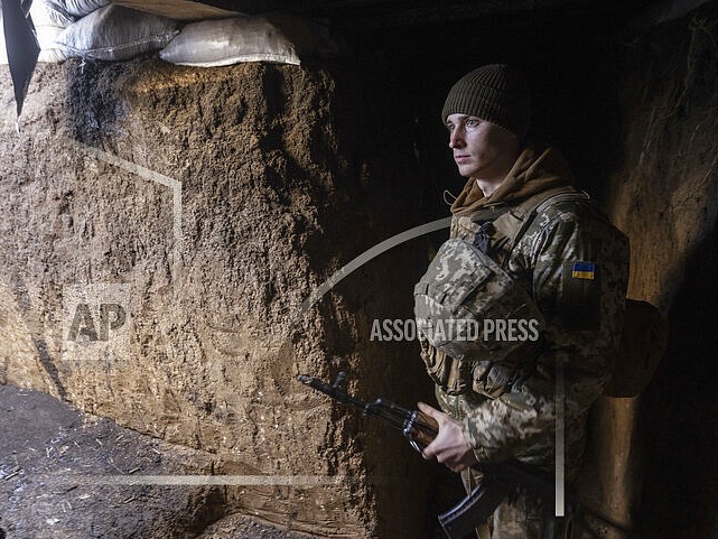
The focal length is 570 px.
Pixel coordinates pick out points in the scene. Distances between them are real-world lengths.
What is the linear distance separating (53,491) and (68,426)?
1.39 ft

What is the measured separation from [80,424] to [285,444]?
3.43 ft

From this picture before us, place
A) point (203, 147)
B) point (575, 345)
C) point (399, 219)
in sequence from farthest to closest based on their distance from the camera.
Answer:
1. point (399, 219)
2. point (203, 147)
3. point (575, 345)

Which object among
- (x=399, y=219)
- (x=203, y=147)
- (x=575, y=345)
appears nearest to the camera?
(x=575, y=345)

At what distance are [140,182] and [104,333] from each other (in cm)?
73

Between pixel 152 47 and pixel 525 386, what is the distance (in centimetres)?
167

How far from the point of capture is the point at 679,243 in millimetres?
1938

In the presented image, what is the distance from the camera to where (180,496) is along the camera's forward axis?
2.28 m

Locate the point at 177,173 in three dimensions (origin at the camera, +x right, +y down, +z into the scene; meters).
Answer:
(-0.68, -0.36, 2.09)

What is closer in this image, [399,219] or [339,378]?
[339,378]

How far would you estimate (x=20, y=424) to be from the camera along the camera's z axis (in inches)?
98.7

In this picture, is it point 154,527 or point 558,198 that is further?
point 154,527

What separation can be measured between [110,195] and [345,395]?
1.26 m

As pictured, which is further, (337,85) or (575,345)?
(337,85)

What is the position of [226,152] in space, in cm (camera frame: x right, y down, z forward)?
(-47, -41, 202)

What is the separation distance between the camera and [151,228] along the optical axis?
2.19m

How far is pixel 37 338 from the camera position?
102 inches

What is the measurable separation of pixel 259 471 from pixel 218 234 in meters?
1.02

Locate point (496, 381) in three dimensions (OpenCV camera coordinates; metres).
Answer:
(0.39, 0.33, 1.69)

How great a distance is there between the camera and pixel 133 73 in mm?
2056

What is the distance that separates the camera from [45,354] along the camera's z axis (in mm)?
2611

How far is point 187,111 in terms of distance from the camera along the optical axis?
2.02 meters

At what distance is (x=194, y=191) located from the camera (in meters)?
2.08
